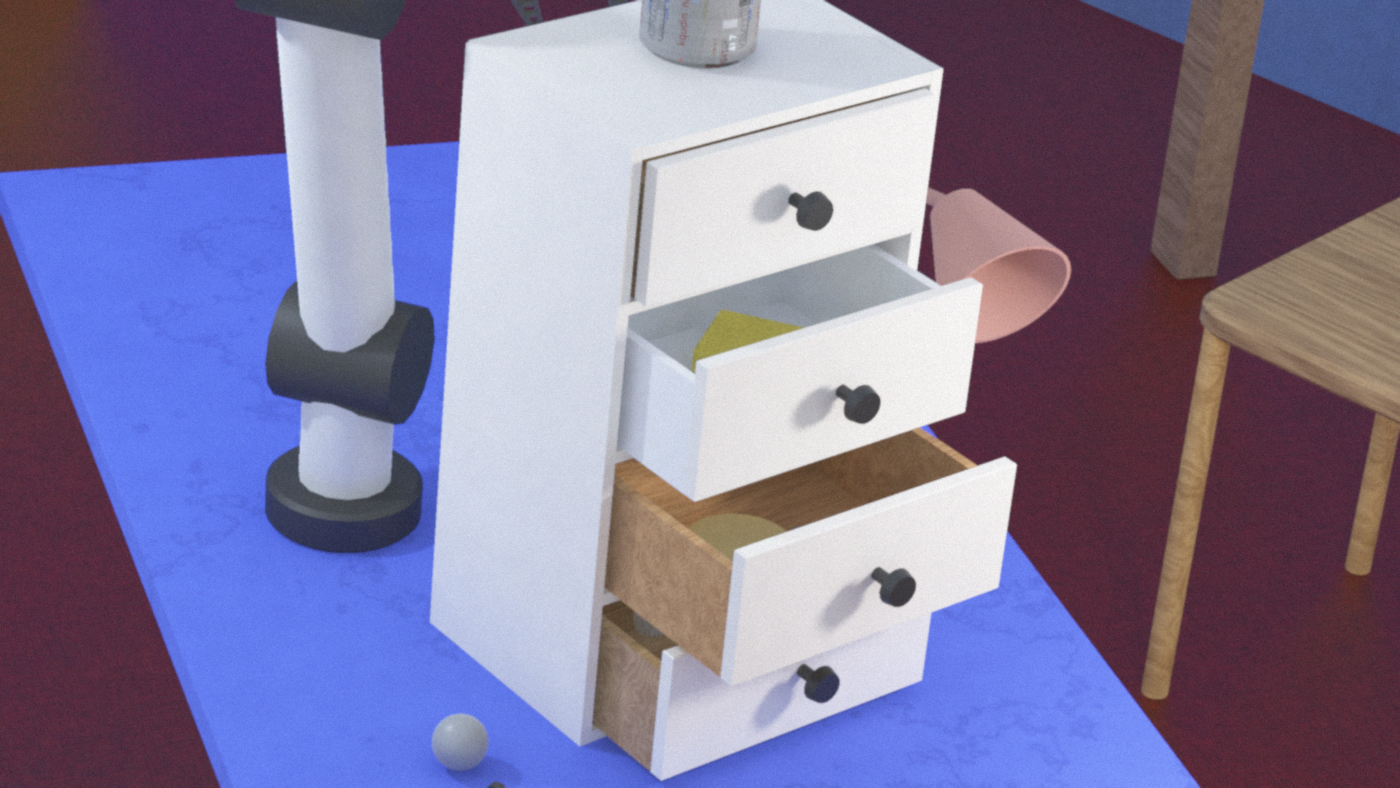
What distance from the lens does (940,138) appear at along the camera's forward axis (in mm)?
5057

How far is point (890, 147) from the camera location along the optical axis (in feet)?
8.454

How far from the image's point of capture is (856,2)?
214.00 inches

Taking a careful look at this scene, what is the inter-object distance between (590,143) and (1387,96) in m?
2.919

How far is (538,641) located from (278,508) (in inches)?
11.56

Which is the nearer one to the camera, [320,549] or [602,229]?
[602,229]

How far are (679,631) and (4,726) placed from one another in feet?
4.328

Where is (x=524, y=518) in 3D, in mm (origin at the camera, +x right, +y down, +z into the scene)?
(-124, 88, 2651)

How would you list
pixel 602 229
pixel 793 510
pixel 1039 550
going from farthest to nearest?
pixel 1039 550
pixel 793 510
pixel 602 229

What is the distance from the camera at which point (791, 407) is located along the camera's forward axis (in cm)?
252.4

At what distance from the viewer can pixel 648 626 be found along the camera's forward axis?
2.772 meters

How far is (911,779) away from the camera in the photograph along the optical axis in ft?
8.752

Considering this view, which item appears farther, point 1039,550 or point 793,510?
point 1039,550

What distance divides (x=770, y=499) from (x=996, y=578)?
18.6cm

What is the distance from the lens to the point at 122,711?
3.725 meters

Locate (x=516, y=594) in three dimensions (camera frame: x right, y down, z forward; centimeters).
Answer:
(-13.1, 14.3, 268.4)

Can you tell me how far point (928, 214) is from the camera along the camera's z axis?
15.922 ft

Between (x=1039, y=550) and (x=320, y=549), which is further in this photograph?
(x=1039, y=550)

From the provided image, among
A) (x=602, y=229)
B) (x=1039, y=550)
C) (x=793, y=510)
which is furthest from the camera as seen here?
(x=1039, y=550)

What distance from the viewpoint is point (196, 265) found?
3.247m

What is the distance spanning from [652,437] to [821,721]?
1.012 ft

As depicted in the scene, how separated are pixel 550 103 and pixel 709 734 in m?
0.465

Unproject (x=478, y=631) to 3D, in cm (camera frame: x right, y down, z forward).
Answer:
(-16.2, 17.3, 273.8)
